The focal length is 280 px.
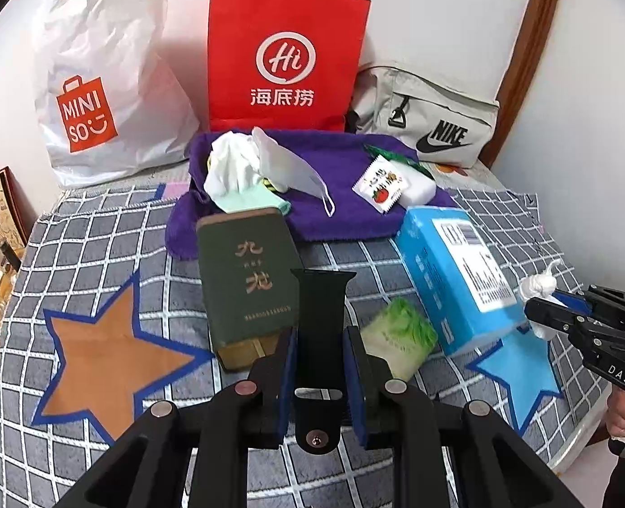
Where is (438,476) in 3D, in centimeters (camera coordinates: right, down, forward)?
(2.6, 4.6, 3.9)

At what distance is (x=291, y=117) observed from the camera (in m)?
0.401

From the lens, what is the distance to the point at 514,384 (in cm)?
21.6

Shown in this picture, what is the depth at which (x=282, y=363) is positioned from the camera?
0.088 m

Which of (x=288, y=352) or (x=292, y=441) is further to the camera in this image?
(x=292, y=441)

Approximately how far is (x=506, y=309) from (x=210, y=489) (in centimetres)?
27.1

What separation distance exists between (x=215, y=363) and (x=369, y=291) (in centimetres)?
16.3

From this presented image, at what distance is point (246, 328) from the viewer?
166 mm

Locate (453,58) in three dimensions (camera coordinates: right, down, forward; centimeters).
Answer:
(32.1, -45.7, 46.1)

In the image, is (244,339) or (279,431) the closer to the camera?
(279,431)

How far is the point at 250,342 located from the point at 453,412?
0.131 m

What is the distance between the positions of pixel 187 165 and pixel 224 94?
12.1cm

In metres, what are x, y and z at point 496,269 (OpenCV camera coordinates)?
(0.194, 0.014, 0.246)

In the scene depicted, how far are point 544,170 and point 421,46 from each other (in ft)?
1.416

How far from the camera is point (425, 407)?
0.062 metres

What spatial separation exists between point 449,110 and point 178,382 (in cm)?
57.7

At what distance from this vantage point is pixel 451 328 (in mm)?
226

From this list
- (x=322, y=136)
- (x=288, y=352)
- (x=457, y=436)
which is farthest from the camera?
(x=322, y=136)

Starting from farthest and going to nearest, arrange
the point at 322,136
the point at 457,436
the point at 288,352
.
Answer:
the point at 322,136 → the point at 288,352 → the point at 457,436

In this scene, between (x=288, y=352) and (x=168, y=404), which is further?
(x=288, y=352)

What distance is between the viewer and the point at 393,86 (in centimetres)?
40.6

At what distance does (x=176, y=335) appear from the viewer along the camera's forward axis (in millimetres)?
208

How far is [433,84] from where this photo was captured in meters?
0.402
